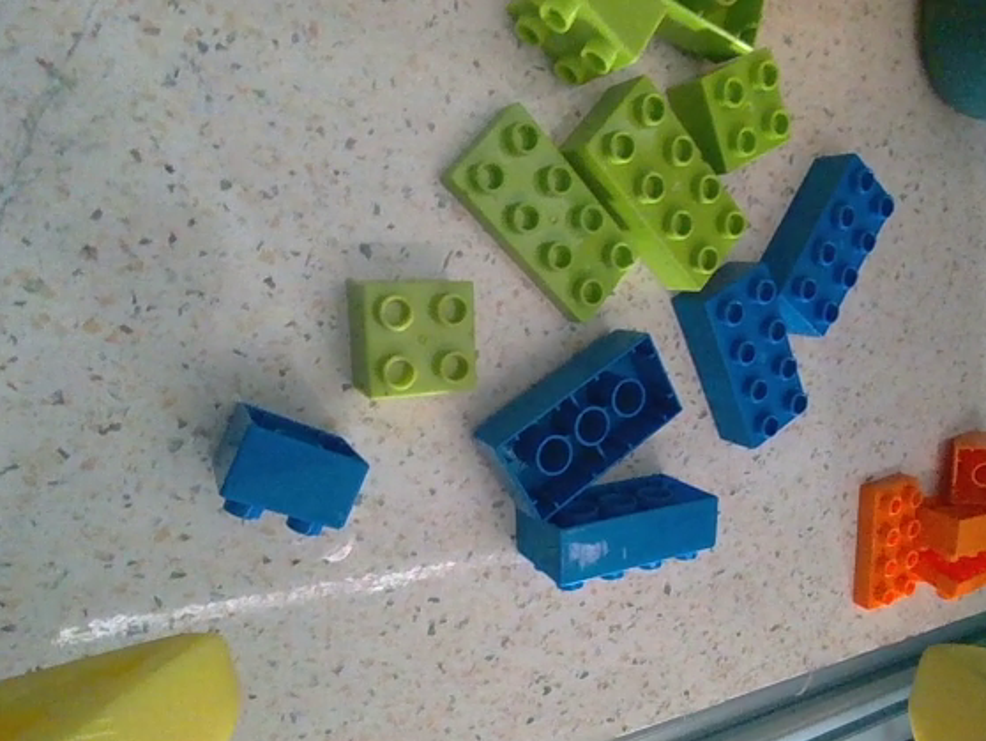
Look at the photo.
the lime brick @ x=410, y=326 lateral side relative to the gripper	left
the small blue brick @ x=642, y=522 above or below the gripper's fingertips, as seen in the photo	above
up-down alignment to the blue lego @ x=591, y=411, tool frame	down: 0.025 metres
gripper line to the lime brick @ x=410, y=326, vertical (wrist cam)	up: 0.011 metres
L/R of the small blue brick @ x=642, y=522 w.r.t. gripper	right
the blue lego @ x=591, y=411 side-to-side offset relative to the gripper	right: 0.006 metres
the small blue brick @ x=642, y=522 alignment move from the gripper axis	right: 0.023 metres / down: 0.060 metres
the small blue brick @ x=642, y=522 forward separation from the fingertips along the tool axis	0.121 metres
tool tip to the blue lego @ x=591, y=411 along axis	0.133 metres
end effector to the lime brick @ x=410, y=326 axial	0.112 metres
